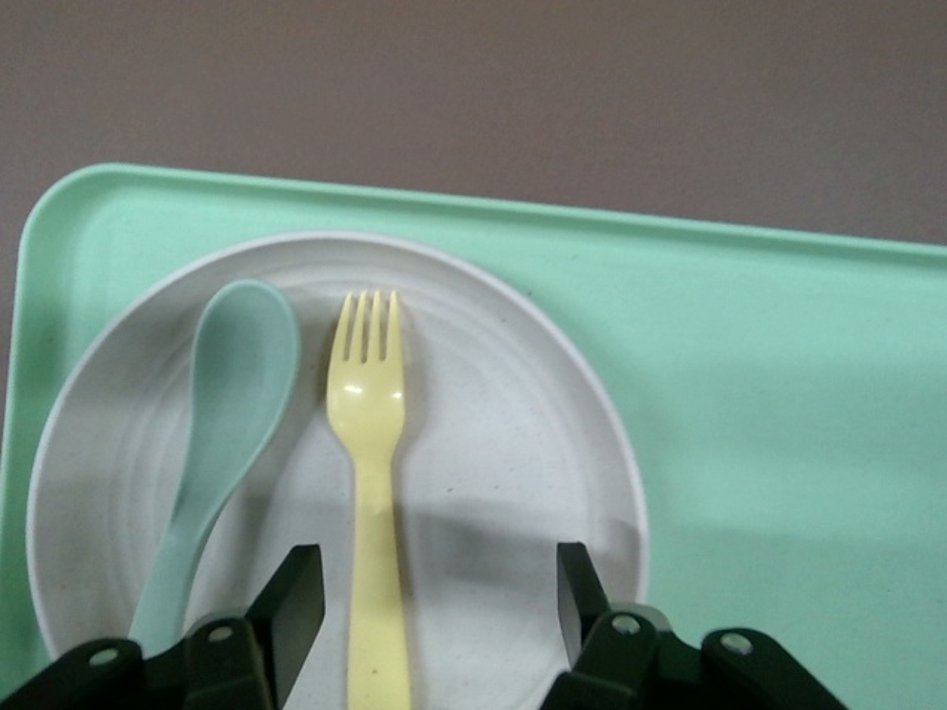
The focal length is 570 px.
1. Would the light-green tray at (770, 385) mostly fit inside a crop of the image's right half?
yes
2. Suppose a robot labels objects in order along a horizontal pass, and the teal spoon at (224, 401) gets a later label than the pale-yellow fork at (372, 445). Did it start at the left or right?
right
3. Turning the image 90 degrees clockwise, in which half would the light-green tray at (770, 385) land, top or bottom?
bottom
